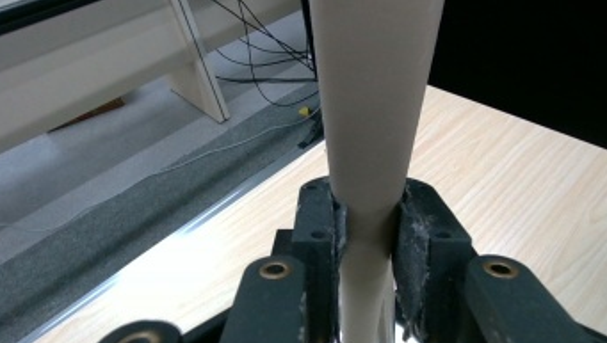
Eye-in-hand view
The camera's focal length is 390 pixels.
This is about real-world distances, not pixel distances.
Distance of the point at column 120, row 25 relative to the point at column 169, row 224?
73 cm
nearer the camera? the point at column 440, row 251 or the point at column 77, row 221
the point at column 440, row 251
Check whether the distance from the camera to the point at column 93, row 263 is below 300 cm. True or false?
true
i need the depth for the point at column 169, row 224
145 cm
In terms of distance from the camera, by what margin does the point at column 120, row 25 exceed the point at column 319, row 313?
134 cm
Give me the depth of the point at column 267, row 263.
7 cm
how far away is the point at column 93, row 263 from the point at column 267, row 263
151 cm
